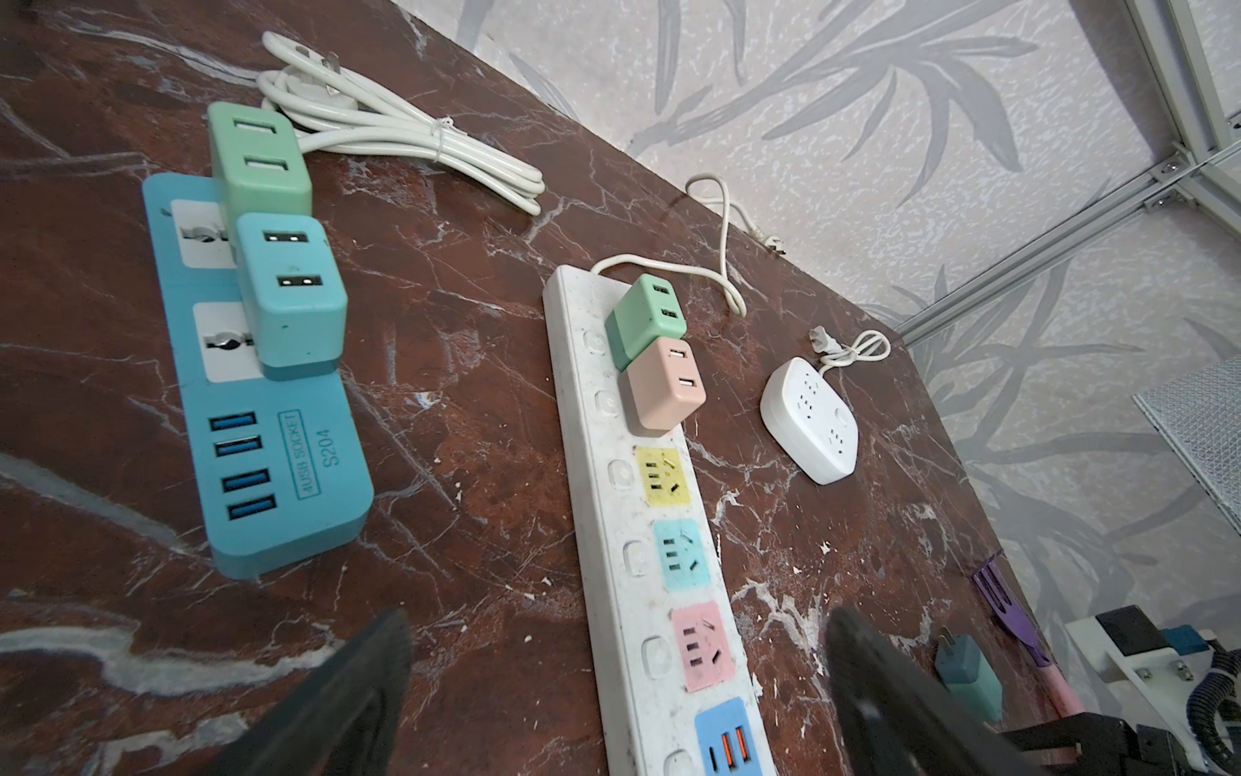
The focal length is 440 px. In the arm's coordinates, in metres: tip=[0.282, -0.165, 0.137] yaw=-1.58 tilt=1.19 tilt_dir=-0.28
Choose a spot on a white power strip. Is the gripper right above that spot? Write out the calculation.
White power strip: pixel (624, 471)
Where the gripper would land: (439, 686)
Offset right in the picture ≈ 0.070 m
Offset up in the picture ≈ 0.095 m
Picture right, in the arm's axes = (cos(yaw), sin(yaw)) = (cos(-1.58), sin(-1.58)) = (-0.009, -1.000)
Picture up, in the arm's axes = (-sin(yaw), cos(yaw)) = (1.000, -0.009)
Move = offset right × picture right + offset up × picture up = 0.070 × (-0.009, -1.000) + 0.095 × (1.000, -0.009) = (0.094, -0.071) m
Target = tip + move = (0.282, -0.165) + (0.094, -0.071) = (0.376, -0.236) m
Length of the move = √(0.094² + (-0.071)²) = 0.118 m
Lined up (within 0.02 m)? 0.118 ≥ 0.02, so no
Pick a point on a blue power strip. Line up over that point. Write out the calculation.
Blue power strip: pixel (269, 437)
Where the gripper would land: (439, 686)
Offset right in the picture ≈ -0.087 m
Offset up in the picture ≈ 0.068 m
Picture right, in the arm's axes = (cos(yaw), sin(yaw)) = (cos(-1.58), sin(-1.58)) = (-0.009, -1.000)
Picture up, in the arm's axes = (-sin(yaw), cos(yaw)) = (1.000, -0.009)
Move = offset right × picture right + offset up × picture up = -0.087 × (-0.009, -1.000) + 0.068 × (1.000, -0.009) = (0.069, 0.086) m
Target = tip + move = (0.282, -0.165) + (0.069, 0.086) = (0.351, -0.079) m
Length of the move = √(0.069² + 0.086²) = 0.110 m
Lined up already (within 0.02 m)? 0.110 ≥ 0.02, so no
